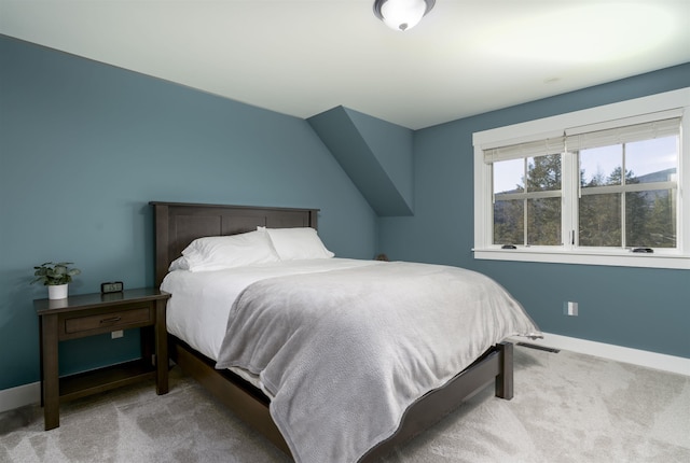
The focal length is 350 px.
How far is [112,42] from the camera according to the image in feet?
7.44

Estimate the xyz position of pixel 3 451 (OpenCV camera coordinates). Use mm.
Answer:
(-1686, 1090, 1713)

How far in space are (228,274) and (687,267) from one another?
3.38 m

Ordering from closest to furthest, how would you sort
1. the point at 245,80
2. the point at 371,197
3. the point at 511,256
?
1. the point at 245,80
2. the point at 511,256
3. the point at 371,197

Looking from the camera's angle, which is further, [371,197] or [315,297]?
[371,197]

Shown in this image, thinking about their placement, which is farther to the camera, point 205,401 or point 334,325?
point 205,401

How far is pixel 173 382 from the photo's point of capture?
2479mm

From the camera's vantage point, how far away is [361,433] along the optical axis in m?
1.24

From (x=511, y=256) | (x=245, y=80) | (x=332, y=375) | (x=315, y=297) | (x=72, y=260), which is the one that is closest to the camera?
(x=332, y=375)

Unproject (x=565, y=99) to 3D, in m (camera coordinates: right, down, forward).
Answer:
(2.02, -1.21, 3.18)

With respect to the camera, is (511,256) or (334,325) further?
(511,256)

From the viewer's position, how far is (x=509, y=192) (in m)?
3.73

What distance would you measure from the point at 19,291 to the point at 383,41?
2854 millimetres

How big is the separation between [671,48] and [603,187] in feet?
3.70

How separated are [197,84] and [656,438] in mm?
3860

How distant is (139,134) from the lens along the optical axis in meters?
2.75

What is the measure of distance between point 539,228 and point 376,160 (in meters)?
1.83

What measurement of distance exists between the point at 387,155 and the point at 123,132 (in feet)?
8.50

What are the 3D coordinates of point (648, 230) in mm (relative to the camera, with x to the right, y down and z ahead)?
(2543, -5, 2904)

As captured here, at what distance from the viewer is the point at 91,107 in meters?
2.52

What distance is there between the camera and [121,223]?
2.64 metres

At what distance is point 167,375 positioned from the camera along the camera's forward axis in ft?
7.63

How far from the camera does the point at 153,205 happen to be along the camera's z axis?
274 cm
